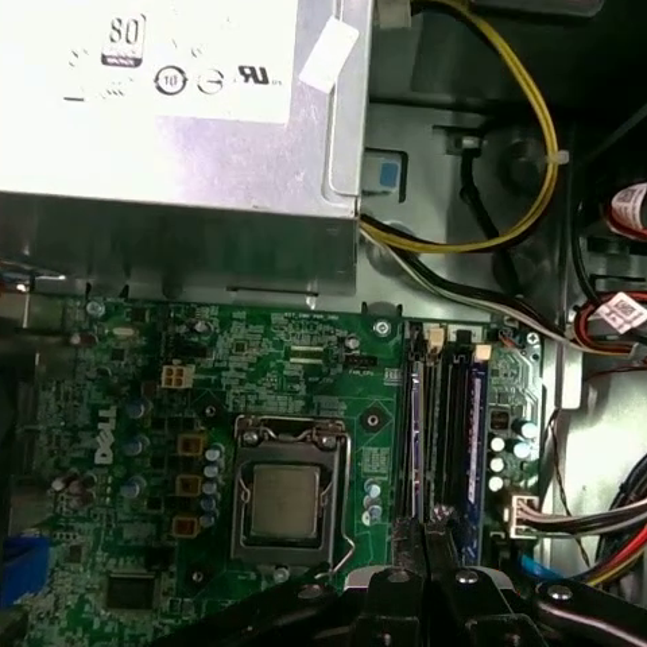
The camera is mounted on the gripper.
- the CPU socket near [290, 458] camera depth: 24.3 centimetres.
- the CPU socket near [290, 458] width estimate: 5.0 centimetres.
